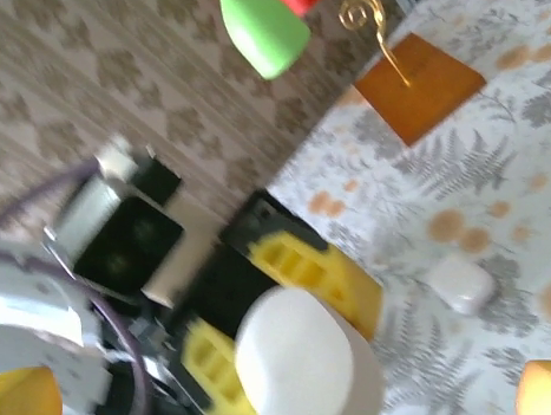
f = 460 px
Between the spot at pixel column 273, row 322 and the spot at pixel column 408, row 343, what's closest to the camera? the spot at pixel column 273, row 322
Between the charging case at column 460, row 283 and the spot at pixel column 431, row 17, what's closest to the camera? the charging case at column 460, row 283
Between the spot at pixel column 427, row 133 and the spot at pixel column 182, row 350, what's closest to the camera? the spot at pixel column 182, row 350
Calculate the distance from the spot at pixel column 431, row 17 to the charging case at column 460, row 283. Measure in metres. 0.51m
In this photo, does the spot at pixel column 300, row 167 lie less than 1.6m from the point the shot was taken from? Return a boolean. true
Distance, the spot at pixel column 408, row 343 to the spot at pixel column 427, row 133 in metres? 0.28m
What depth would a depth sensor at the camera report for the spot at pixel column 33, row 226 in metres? 0.73m
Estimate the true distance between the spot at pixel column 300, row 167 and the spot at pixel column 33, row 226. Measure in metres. 0.43m
